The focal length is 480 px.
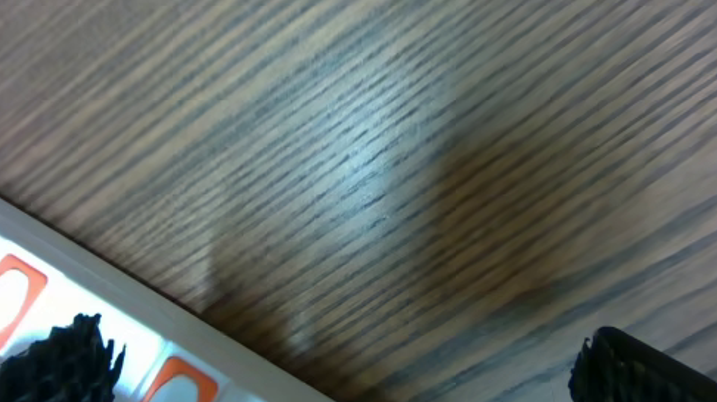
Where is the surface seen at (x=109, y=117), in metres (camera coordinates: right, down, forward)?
(-0.078, -0.026, 0.148)

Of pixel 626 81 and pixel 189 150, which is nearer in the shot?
pixel 626 81

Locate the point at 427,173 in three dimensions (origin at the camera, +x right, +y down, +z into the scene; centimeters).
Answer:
(1.9, -0.8, 13.3)

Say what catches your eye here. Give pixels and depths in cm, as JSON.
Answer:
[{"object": "socket", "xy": [52, 302], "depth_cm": 12.9}]

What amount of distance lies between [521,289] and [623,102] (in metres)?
0.056

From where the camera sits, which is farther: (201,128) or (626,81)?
(201,128)

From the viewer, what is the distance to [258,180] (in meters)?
0.141

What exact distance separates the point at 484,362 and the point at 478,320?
12 mm

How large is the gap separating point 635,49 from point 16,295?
6.94 inches

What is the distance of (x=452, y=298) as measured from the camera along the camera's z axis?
0.134 m

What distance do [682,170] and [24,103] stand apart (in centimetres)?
19.6

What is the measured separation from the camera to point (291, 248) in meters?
0.141

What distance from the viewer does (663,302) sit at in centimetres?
12.5

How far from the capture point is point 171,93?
144 millimetres

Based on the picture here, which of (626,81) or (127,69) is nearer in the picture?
(626,81)

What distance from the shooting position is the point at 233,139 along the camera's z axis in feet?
0.466

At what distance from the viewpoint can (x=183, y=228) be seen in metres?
0.146

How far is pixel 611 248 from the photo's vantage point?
0.126m
